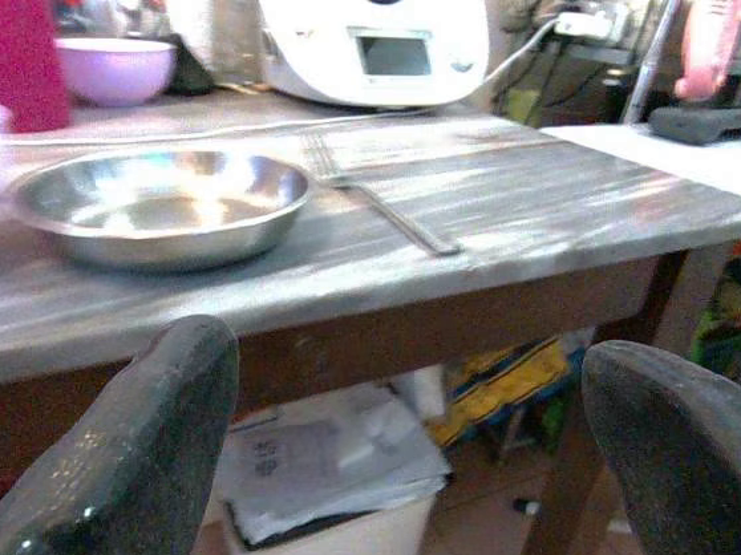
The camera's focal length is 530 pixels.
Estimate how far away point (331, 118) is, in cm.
66.6
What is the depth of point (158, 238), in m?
0.249
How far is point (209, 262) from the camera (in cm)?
26.9
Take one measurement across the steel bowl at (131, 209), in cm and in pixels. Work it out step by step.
Physical size ~ 14.3 cm
Edges: (13, 209), (298, 209)
Size in the image = 298 - 13 = 285 px
